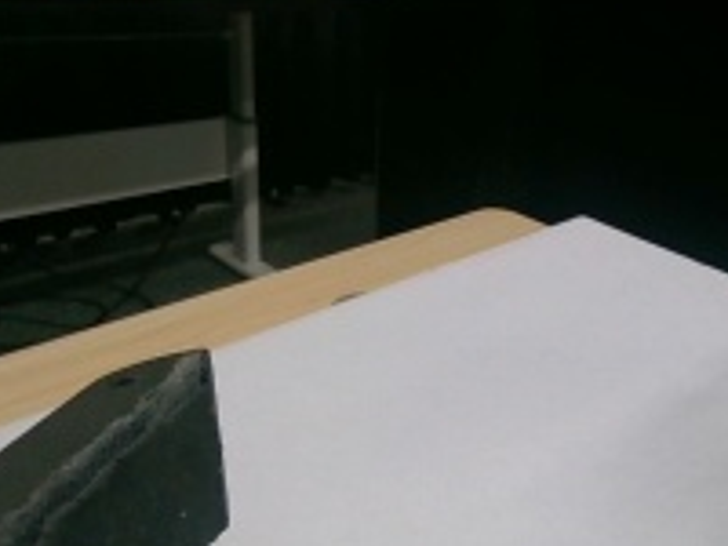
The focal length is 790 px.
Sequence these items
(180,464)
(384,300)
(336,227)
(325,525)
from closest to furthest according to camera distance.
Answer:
(180,464), (325,525), (384,300), (336,227)

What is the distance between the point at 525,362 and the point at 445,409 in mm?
75

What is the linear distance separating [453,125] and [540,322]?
99.8 cm

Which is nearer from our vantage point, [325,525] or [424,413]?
[325,525]

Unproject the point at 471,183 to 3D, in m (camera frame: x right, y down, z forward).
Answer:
(0.200, -0.163, 1.456)

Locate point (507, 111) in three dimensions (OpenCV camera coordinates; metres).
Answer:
(0.244, -0.273, 1.333)

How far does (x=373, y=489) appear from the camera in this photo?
0.382 m

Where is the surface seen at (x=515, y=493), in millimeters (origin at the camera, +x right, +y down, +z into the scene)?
(74, 109, 378)

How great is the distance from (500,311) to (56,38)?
1823mm

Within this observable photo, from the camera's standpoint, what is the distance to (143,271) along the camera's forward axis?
6.959ft

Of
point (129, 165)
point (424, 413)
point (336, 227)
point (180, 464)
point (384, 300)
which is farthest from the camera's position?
point (336, 227)

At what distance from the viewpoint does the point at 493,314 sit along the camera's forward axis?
53.8cm

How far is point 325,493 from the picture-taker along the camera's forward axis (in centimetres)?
37.8

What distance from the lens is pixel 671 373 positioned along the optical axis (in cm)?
48.0

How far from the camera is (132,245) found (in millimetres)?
2241

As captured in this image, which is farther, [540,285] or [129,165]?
[129,165]

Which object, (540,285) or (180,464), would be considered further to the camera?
(540,285)

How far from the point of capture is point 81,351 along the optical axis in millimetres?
515

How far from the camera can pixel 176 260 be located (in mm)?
2171

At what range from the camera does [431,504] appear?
0.371 meters

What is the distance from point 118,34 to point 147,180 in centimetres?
45.4

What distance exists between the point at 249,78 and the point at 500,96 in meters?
0.690

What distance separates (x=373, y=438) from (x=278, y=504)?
2.58 inches
